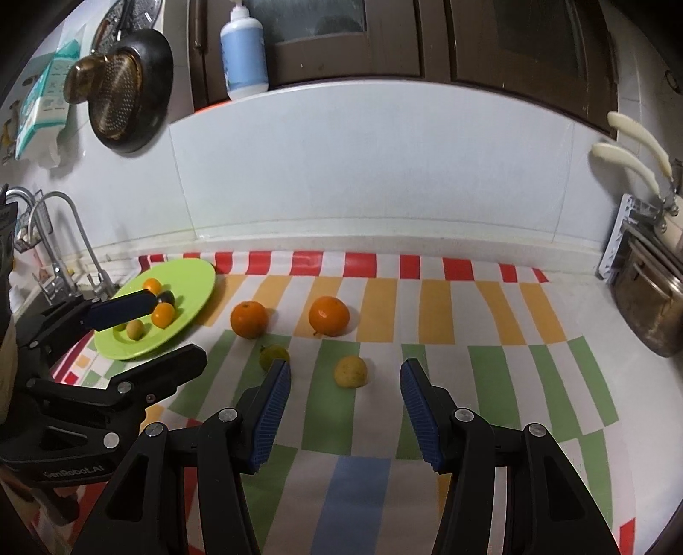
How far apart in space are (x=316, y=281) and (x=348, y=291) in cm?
4.9

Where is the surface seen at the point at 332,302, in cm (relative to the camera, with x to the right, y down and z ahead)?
(-1.3, 0.8, 25.5)

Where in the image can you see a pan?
(124, 94)

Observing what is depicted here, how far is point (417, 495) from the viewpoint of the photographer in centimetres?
13.6

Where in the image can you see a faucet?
(81, 228)

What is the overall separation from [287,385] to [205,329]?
0.699ft

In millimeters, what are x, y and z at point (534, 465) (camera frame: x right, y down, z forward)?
(53, 49, 47)

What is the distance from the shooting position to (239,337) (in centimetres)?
26.8

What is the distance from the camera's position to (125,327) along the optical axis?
0.905 ft

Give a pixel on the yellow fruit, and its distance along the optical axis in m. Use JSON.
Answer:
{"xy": [350, 371], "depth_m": 0.204}

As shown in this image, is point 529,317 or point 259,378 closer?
point 259,378

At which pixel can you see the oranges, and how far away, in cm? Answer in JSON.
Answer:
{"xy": [249, 319], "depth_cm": 25.2}

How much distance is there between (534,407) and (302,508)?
206mm

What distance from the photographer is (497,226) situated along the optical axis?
12.65 inches

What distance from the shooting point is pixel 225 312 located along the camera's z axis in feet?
0.990

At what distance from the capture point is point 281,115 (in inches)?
10.49

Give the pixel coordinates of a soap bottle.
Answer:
(243,51)

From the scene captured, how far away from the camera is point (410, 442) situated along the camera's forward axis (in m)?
0.170

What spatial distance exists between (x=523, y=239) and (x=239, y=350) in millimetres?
403

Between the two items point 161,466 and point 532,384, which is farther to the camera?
point 532,384

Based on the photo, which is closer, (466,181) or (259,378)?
(259,378)

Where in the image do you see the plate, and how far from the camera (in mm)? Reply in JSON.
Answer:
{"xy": [188, 273], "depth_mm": 357}

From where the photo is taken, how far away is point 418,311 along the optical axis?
28.4 cm
